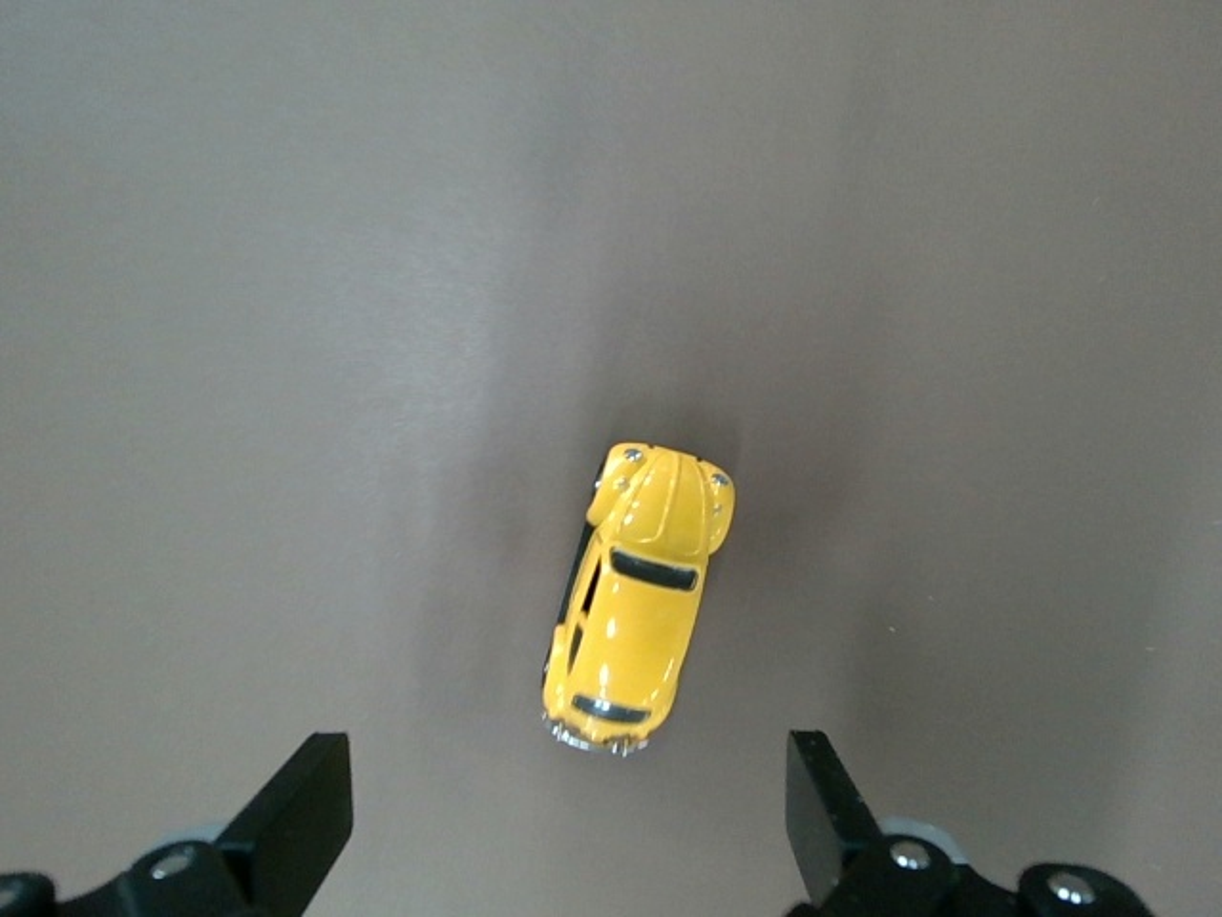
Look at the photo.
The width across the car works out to 4.2 centimetres.
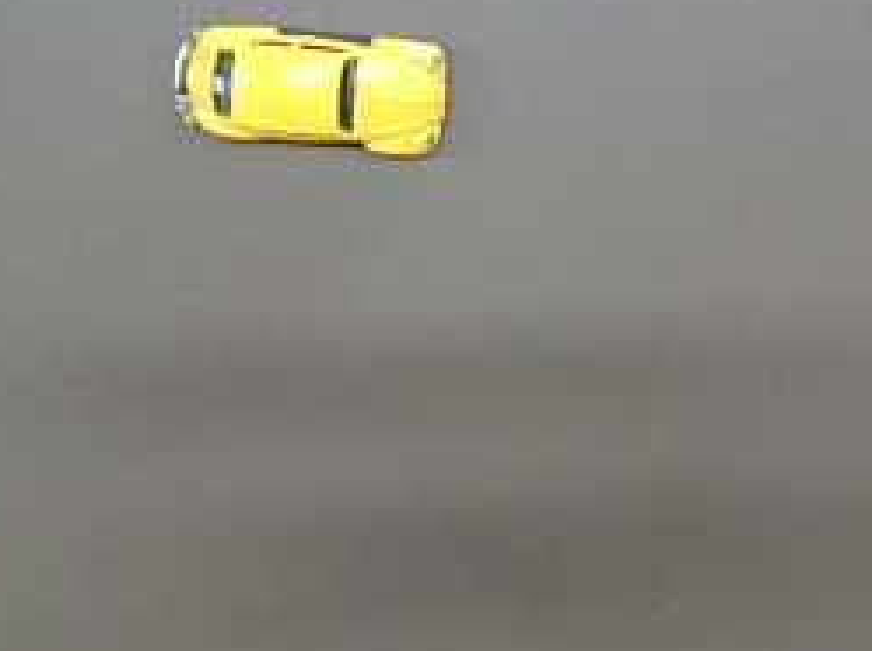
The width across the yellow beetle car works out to 4.3 centimetres.
